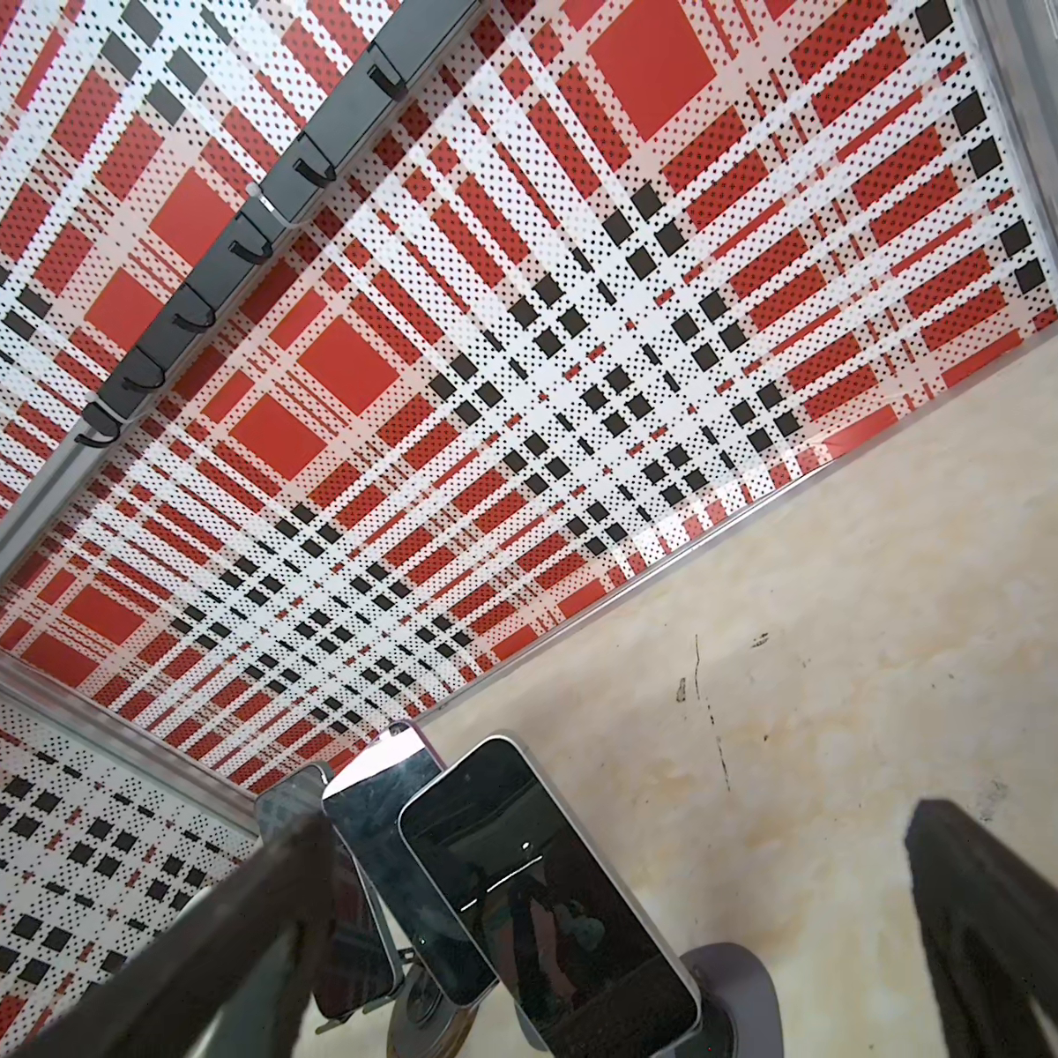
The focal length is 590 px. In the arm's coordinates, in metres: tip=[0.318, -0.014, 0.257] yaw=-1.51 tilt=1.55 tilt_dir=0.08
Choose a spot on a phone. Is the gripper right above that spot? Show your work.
Phone: pixel (569, 942)
Going straight down, the gripper lands: below the picture
Offset right in the picture ≈ -0.133 m
Offset up in the picture ≈ 0.090 m
Picture right, in the arm's axes = (cos(yaw), sin(yaw)) = (cos(-1.51), sin(-1.51)) = (0.061, -0.998)
Picture up, in the arm's axes = (-sin(yaw), cos(yaw)) = (0.998, 0.061)
Move = offset right × picture right + offset up × picture up = -0.133 × (0.061, -0.998) + 0.090 × (0.998, 0.061) = (0.082, 0.138) m
Goal = tip + move = (0.318, -0.014) + (0.082, 0.138) = (0.400, 0.124) m
Distance to move = √(0.082² + 0.138²) = 0.161 m
Lined up (within 0.02 m)? 0.161 ≥ 0.02, so no
